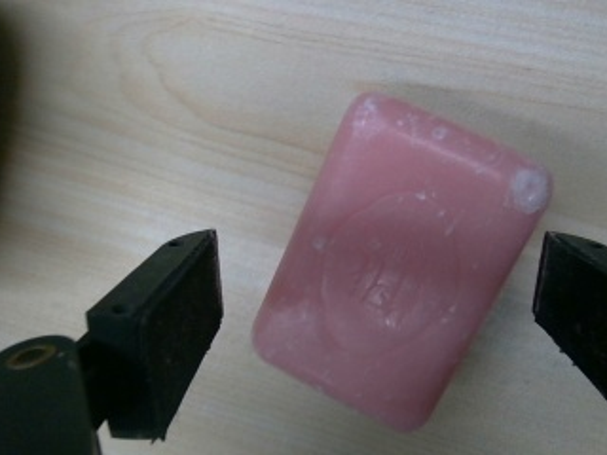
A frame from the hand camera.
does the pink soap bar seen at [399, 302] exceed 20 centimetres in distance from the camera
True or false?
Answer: False
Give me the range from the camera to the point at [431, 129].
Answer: 9.4 centimetres
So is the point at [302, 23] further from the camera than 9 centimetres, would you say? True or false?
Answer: True
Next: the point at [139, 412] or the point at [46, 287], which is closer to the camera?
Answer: The point at [139, 412]
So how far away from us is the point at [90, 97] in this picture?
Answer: 14.8 centimetres
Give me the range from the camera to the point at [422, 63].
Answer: 11.7 centimetres
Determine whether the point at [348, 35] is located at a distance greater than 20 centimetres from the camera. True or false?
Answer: False
